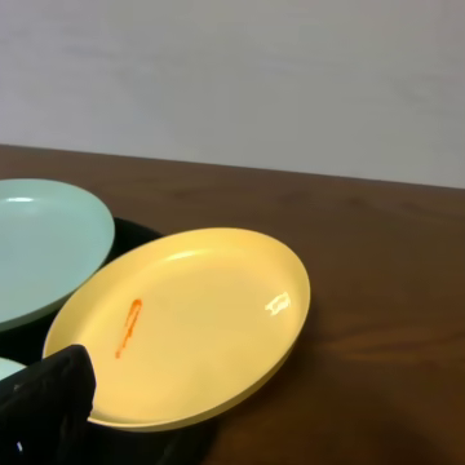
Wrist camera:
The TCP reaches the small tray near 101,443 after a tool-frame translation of 4.5 inches to the left, 5.7 inches down and 3.9 inches forward.
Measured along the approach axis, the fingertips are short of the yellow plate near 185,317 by 7.6 inches.
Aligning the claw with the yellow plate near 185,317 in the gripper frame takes 3.4 inches to the left and 4.8 inches down.
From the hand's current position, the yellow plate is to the left.
